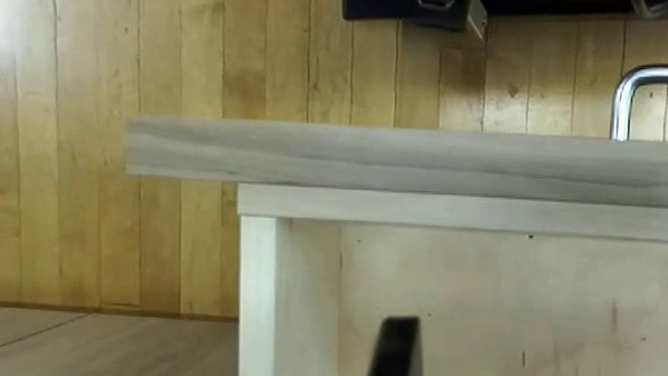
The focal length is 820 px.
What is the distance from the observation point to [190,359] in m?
0.912

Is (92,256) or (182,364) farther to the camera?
(92,256)

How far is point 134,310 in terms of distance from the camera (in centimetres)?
119.6

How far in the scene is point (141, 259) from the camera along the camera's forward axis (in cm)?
119.1

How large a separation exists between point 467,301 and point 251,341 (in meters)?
0.106

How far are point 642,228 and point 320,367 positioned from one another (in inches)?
6.62

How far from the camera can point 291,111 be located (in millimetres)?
1129

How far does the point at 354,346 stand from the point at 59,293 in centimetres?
93.2

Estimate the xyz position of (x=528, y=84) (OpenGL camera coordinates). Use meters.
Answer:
(0.249, 0.134, -1.045)

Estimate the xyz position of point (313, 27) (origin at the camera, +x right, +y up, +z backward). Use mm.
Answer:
(-22, 208, -1118)

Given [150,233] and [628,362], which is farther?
[150,233]

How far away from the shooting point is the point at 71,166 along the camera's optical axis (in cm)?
121.4

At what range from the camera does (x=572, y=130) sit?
103.1 centimetres

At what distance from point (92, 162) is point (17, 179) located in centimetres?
11.2

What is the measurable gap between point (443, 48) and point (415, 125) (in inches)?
4.15

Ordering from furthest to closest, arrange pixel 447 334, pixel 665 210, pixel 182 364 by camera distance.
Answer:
pixel 182 364
pixel 447 334
pixel 665 210

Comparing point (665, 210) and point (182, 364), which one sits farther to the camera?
point (182, 364)

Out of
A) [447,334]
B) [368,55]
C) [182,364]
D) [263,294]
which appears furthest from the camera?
[368,55]

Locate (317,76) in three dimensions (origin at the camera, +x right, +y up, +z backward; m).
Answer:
(-0.018, 0.145, -1.118)

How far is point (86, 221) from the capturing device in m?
1.211

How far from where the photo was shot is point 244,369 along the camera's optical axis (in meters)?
0.312

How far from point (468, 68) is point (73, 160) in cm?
55.5

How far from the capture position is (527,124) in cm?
104.6
